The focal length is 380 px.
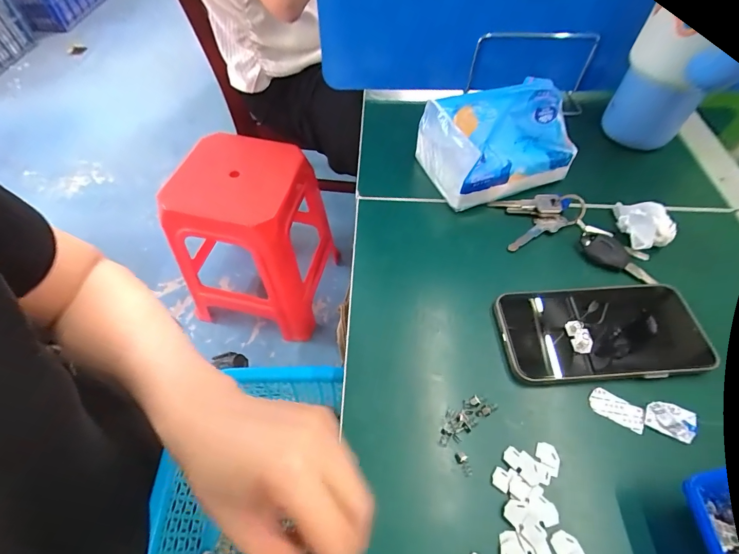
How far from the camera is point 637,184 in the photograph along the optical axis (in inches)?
18.32

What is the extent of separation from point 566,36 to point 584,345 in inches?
15.26

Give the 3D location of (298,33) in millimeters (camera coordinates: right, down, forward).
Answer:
(-146, -501, 776)

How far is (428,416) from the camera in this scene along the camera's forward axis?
27.5 centimetres

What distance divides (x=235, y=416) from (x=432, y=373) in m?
0.15

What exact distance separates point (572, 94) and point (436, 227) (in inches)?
12.22

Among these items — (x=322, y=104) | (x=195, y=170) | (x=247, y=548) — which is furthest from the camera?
(x=195, y=170)

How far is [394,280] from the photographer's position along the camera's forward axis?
13.66 inches

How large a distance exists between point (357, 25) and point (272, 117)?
60.0cm

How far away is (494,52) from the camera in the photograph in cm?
48.0

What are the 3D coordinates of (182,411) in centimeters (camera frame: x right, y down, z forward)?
(-11.0, 7.9, 22.1)

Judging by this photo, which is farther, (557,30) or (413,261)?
(557,30)

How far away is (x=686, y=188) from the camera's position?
0.44 meters

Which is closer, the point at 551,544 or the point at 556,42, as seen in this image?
the point at 551,544

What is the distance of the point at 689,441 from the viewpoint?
266 mm

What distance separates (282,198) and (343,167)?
17.1cm

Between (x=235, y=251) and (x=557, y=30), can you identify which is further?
(x=235, y=251)

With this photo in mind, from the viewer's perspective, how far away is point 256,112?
0.94 m

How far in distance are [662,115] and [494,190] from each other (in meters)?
0.22

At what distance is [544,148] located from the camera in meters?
0.38

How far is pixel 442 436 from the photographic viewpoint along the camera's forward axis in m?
0.27

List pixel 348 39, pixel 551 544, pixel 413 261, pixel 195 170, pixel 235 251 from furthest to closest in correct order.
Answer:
1. pixel 235 251
2. pixel 195 170
3. pixel 348 39
4. pixel 413 261
5. pixel 551 544

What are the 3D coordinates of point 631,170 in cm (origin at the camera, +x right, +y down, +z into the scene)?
(32.4, -13.1, 46.7)
